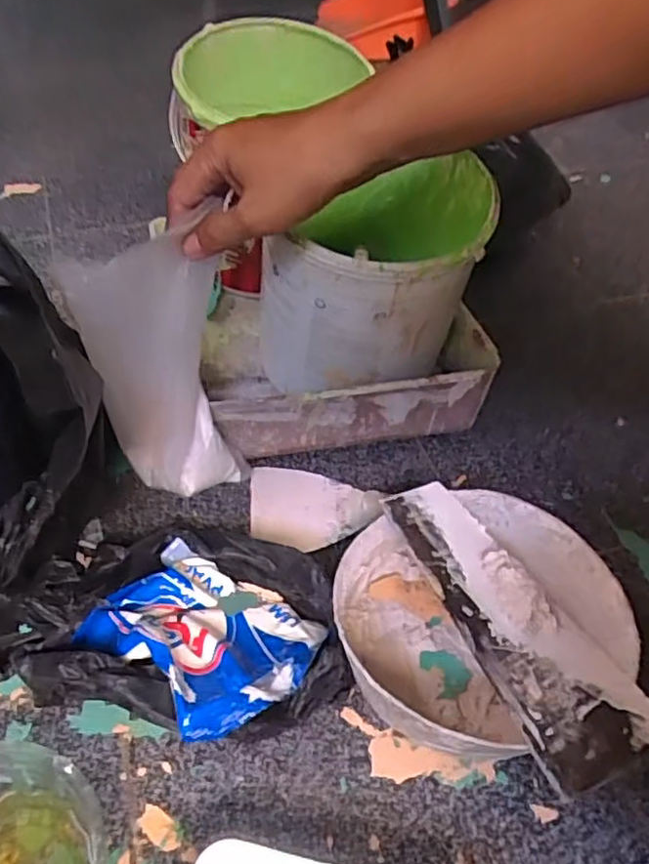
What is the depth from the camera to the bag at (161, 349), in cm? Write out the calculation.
Edge pixels: (142, 242), (236, 483)
Physical size across the view ~ 18.5 cm
Size in pixels = sqrt((236 - 142)**2 + (483 - 242)**2) = 259 px
Focal length ~ 650 px
Depth = focal length * physical size / size in pixels = 650 * 18.5 / 259 = 46.4 cm
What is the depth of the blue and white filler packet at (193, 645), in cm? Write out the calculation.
Edge pixels: (138, 579), (278, 703)
Physical size across the view ~ 12.9 cm
Size in pixels = sqrt((278 - 138)**2 + (703 - 579)**2) = 187 px
Depth = focal length * physical size / size in pixels = 650 * 12.9 / 187 = 44.8 cm
